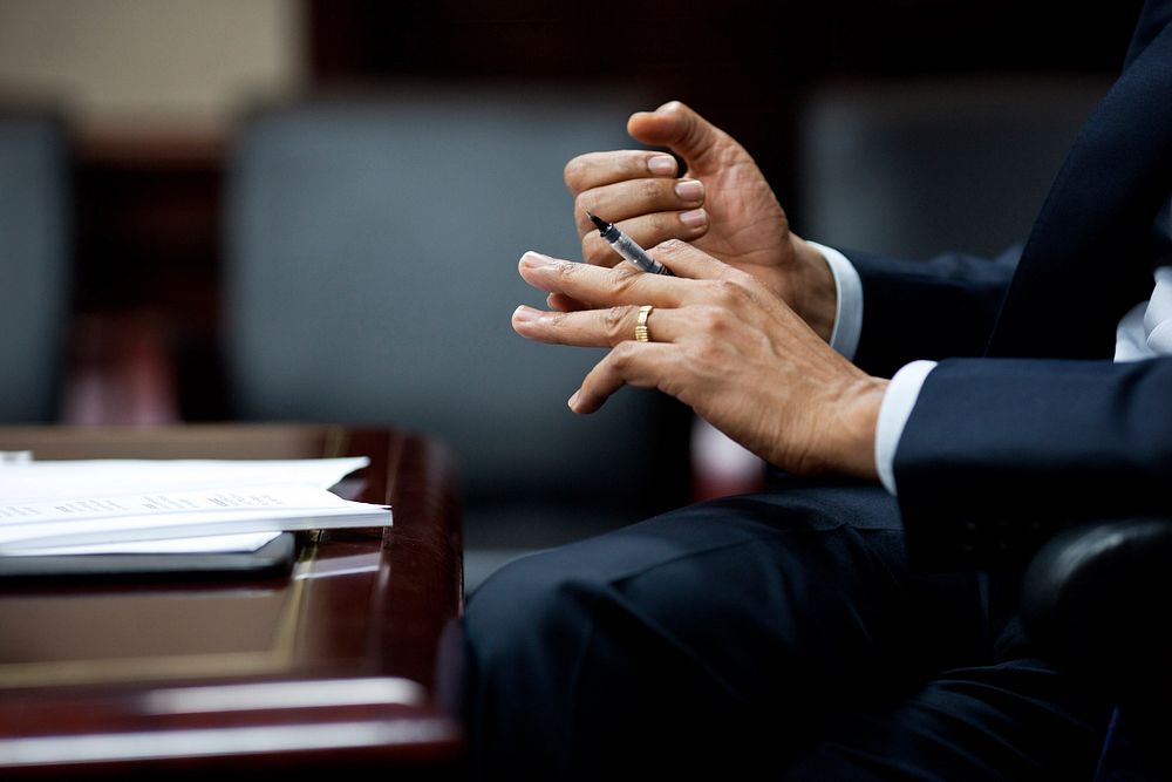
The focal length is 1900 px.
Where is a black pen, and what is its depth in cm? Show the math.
Location: (627, 247)
Edges: (586, 215), (673, 276)
Span in pixels = sqrt((673 - 586)**2 + (276 - 215)**2) = 106 px
Real span ~ 6.2 cm
Depth = focal length * real span / span in pixels = 1900 * 6.2 / 106 = 111.1 cm
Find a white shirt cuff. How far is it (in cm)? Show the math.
Location: (897, 416)
Edges: (879, 480), (913, 361)
Span in pixels = sqrt((913 - 879)**2 + (480 - 361)**2) = 124 px
Real span ~ 6.5 cm
Depth = focal length * real span / span in pixels = 1900 * 6.5 / 124 = 99.6 cm
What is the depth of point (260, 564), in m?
0.86
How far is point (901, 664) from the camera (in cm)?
106.9
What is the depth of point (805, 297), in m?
1.27
